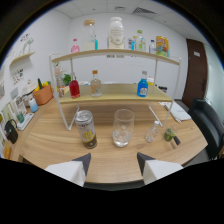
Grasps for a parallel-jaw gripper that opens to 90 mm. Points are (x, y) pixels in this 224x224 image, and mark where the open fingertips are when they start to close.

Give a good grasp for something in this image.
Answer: [[148, 128], [159, 130]]

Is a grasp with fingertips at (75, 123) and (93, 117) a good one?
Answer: Yes

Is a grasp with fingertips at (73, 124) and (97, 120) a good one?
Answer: Yes

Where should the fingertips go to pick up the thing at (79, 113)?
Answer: [[73, 125], [96, 119]]

